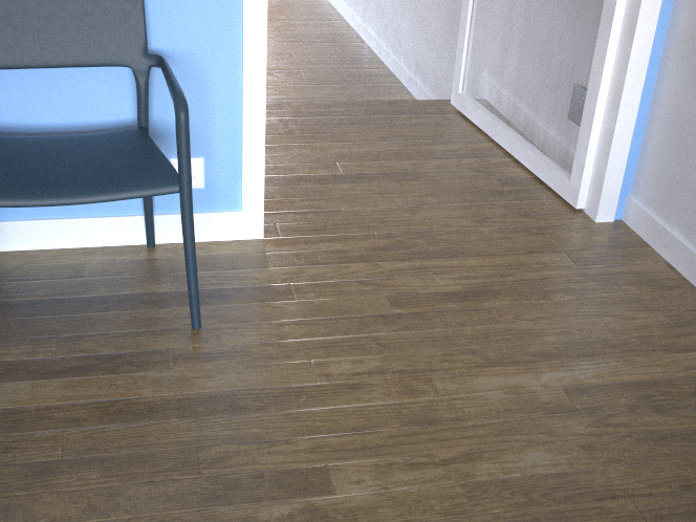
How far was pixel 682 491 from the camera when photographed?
1612 mm

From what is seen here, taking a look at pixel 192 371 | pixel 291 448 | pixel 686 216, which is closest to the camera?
pixel 291 448

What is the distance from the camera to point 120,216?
2258 millimetres

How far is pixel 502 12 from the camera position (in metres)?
2.98

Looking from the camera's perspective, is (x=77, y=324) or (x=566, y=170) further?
(x=566, y=170)

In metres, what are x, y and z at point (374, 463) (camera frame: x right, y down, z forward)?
(0.05, 0.36, 1.62)

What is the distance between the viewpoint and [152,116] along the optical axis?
7.10ft

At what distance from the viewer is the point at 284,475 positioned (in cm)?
158

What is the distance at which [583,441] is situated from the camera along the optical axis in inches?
67.5

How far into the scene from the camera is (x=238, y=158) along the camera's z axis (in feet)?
7.43

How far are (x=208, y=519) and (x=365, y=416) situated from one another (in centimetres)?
39

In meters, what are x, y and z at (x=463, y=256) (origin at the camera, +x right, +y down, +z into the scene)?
(0.29, -0.01, 2.35)

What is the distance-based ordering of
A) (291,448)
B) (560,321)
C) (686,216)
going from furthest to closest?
(686,216), (560,321), (291,448)

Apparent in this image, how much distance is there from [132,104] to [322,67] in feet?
8.82

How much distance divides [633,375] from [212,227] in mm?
1060

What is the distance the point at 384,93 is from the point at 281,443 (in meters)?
2.98

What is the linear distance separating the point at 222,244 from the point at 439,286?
556 millimetres

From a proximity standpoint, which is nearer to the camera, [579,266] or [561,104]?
[579,266]

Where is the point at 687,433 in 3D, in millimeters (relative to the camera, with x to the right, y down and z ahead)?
(638, 325, 1757)

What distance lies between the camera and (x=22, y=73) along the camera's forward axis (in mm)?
2054

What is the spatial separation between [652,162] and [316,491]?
140cm

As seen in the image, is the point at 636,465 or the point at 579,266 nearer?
the point at 636,465

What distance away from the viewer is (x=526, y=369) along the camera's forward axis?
75.4 inches
